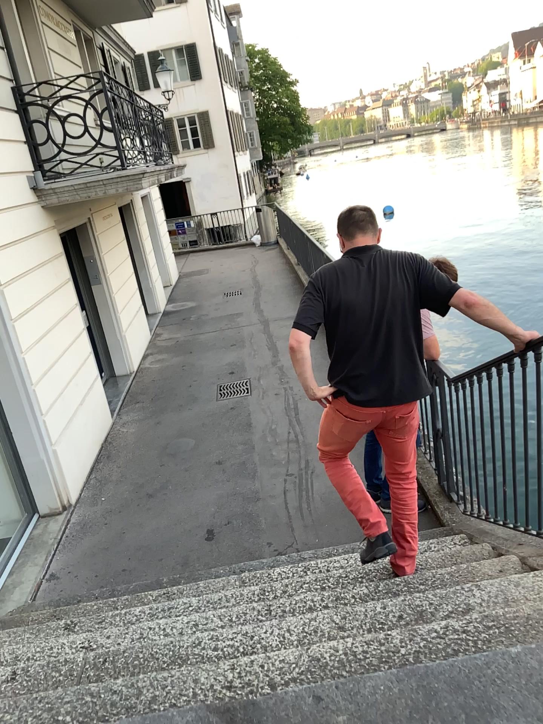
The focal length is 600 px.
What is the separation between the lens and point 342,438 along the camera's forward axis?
274cm

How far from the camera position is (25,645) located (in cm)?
266

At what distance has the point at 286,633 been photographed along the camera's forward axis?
7.25ft

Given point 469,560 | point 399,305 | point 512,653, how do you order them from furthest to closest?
point 469,560, point 399,305, point 512,653

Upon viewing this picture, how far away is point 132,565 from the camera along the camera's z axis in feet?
13.5

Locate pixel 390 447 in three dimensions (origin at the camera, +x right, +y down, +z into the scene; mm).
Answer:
(531, 392, 2729)

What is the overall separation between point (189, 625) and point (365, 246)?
1752 mm

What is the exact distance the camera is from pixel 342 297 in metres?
2.44

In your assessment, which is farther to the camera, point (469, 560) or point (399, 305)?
point (469, 560)

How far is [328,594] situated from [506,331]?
135 cm

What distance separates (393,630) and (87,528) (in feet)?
11.0

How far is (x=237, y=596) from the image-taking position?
2.92 m

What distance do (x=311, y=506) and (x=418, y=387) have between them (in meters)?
2.29

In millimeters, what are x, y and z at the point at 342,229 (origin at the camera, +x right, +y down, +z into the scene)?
(296, -557, 2574)

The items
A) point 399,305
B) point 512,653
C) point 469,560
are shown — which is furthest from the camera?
point 469,560

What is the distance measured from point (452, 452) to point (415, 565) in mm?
1194

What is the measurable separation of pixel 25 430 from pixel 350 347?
3272 mm

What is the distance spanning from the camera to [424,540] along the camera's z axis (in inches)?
132

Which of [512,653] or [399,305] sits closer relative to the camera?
[512,653]

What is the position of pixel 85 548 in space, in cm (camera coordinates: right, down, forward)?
(-139, 140, 447)

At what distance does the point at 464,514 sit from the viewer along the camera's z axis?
11.7ft

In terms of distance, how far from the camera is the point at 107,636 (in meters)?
2.57
